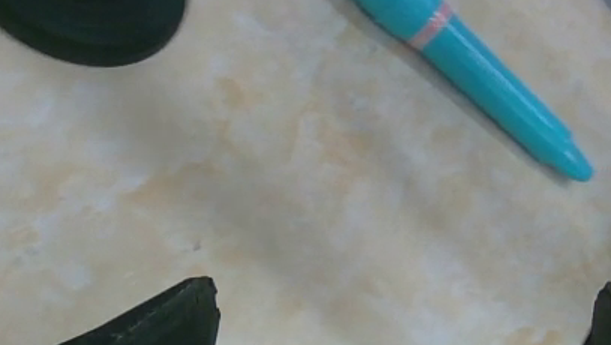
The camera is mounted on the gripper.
point [65, 131] ↔ point [209, 257] distance (centimetres)	9.0
point [506, 56] ↔ point [577, 51] distance (centimetres)	10.0
point [458, 203] ↔ point [313, 104] distance (centimetres)	11.7
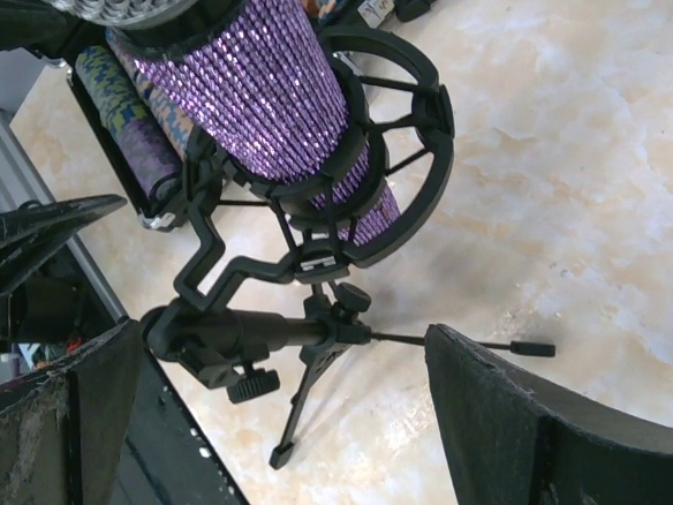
point [85, 298] ↔ point [363, 239] distance (centimetres)	34.7
point [167, 255] ↔ point [672, 14] distance (centimetres)	38.1
point [619, 44] ↔ point [500, 412] distance (centimetres)	28.5
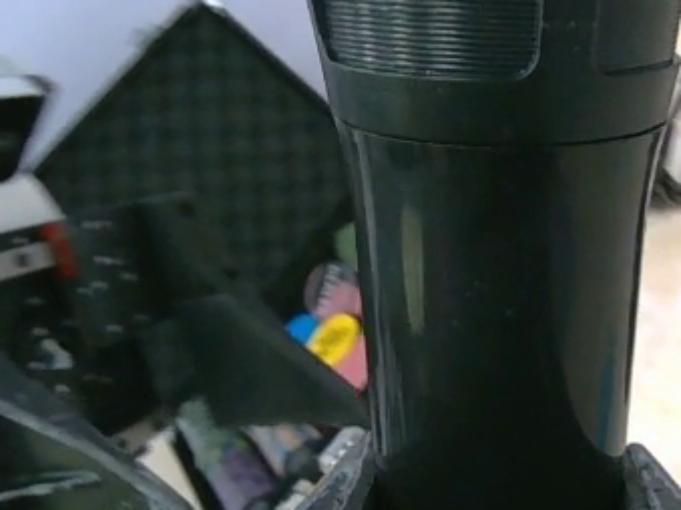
point [280, 256] ↔ point [577, 171] distance (centimetres)	68.7
point [585, 486] ↔ point [99, 15] distance (centimetres)	80.1
point [643, 13] ↔ point [523, 400] distance (centimetres)	4.5
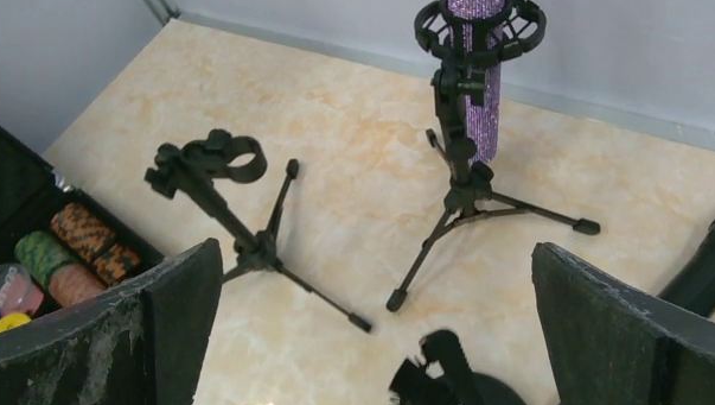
point [384, 8] ↔ point [455, 43] distance (centimetres)	25.4
point [187, 101] ↔ point [588, 390] distance (centimetres)	66.5
point [435, 381] ↔ point [102, 144] distance (centimetres)	62.3
